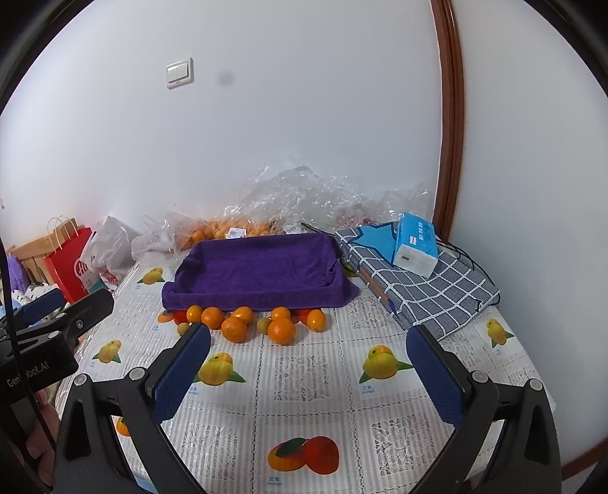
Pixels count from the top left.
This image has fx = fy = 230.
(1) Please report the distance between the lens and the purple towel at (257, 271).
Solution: It's 19.9 in away.
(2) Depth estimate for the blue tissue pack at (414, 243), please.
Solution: 17.2 in, roughly.
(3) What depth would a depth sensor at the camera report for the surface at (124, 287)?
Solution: Depth: 18.4 in.
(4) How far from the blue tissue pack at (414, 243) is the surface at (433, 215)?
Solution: Approximately 14.6 in.
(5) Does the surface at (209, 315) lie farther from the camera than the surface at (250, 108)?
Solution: no
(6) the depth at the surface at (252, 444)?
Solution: I'd estimate 8.4 in.
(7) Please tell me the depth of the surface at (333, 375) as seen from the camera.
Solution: Looks like 11.8 in.
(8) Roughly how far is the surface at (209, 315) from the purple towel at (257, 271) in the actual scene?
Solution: They're about 6.4 in apart.
